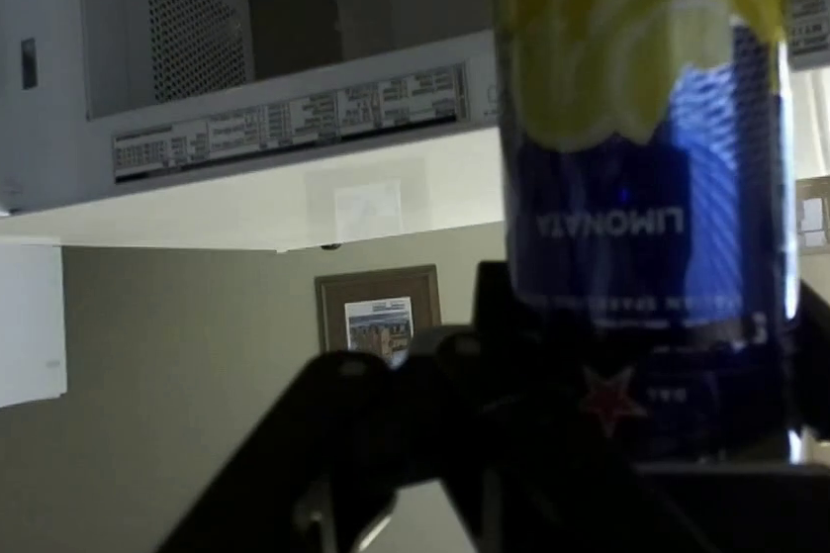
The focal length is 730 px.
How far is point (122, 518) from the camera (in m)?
2.464
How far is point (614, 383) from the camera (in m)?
0.126
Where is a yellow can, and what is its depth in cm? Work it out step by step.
Location: (644, 95)
Edge pixels: (503, 167), (789, 158)
Size in the image = sqrt((789 - 503)**2 + (167 - 158)**2) = 286 px
Actual size ~ 5.2 cm
Depth = focal length * actual size / size in the image = 730 * 5.2 / 286 = 13.3 cm
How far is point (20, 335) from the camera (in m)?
2.149
